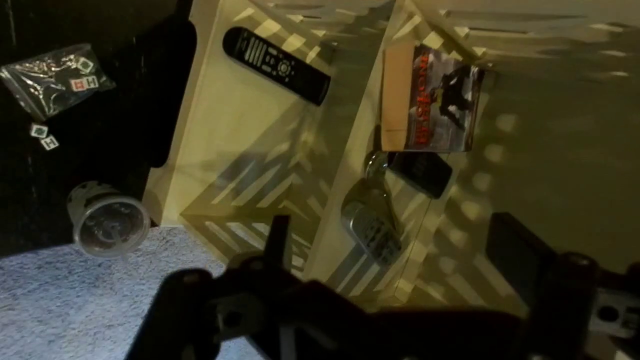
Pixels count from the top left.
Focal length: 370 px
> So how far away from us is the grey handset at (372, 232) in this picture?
Close to 43.7 cm.
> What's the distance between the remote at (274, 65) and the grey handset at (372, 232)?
Just about 34.7 cm.
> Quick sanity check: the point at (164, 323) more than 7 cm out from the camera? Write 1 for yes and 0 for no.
1
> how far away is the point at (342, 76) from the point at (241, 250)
Roughly 37.6 cm.
